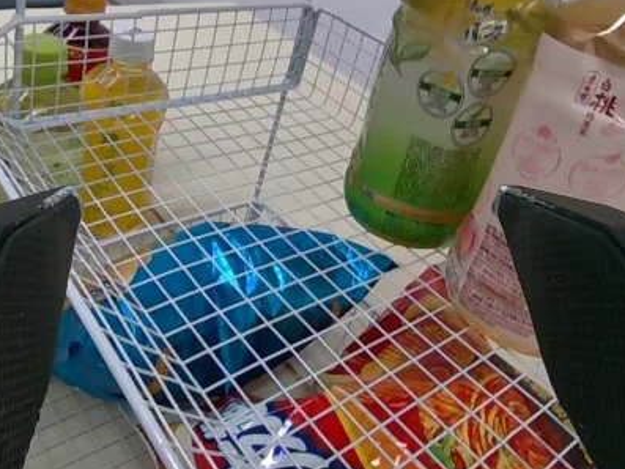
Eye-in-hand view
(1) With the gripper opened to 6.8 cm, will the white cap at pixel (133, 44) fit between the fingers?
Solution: Yes
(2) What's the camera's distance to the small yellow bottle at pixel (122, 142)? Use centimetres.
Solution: About 41.0 cm
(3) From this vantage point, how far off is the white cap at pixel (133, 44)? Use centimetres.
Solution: About 39.7 cm
